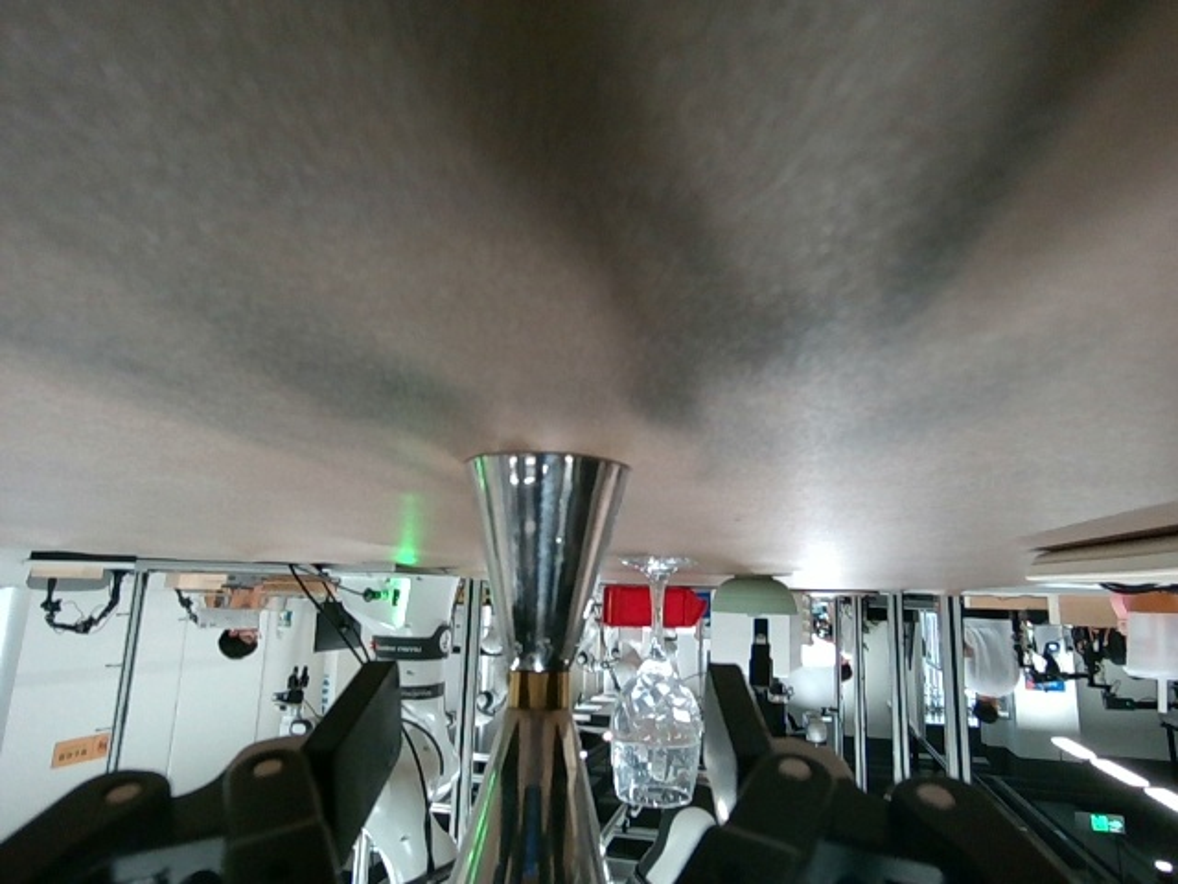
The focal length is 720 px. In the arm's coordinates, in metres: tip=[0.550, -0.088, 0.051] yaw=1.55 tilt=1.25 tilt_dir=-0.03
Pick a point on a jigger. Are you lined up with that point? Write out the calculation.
Jigger: pixel (538, 627)
Going straight down, the gripper lands at: (550, 702)
Error right in the picture ≈ -0.003 m
Error up in the picture ≈ 0.002 m
Picture right, in the arm's axes = (cos(yaw), sin(yaw)) = (cos(1.55), sin(1.55)) = (0.021, 1.000)
Picture up, in the arm's axes = (-sin(yaw), cos(yaw)) = (-1.000, 0.021)
Move = error right × picture right + error up × picture up = -0.003 × (0.021, 1.000) + 0.002 × (-1.000, 0.021) = (-0.002, -0.003) m
Goal = tip + move = (0.550, -0.088) + (-0.002, -0.003) = (0.548, -0.091) m
Distance to move = √((-0.002)² + (-0.003)²) = 0.004 m
Lined up (within 0.02 m)? 0.004 < 0.02, so yes
